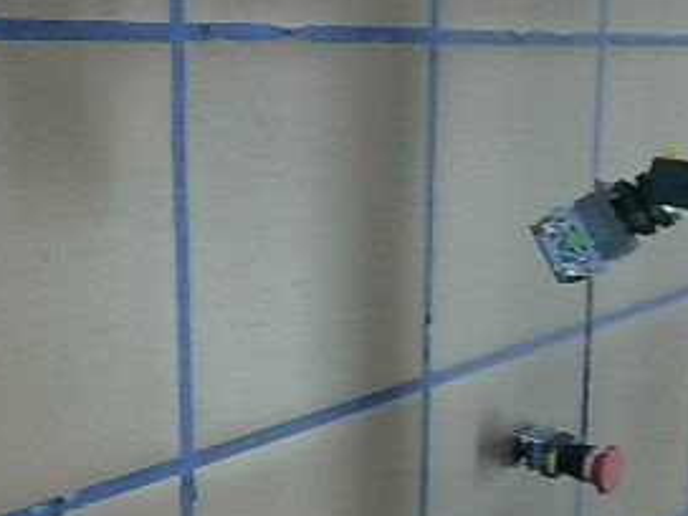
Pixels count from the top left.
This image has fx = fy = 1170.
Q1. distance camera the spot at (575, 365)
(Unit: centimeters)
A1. 102.9 centimeters

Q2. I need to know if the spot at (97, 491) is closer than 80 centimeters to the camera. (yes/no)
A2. yes

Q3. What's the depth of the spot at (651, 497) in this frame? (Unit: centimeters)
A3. 119.0 centimeters

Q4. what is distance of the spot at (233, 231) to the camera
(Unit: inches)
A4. 26.5 inches

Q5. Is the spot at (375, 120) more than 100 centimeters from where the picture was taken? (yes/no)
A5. no

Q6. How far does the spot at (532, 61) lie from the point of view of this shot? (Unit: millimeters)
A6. 911 millimeters

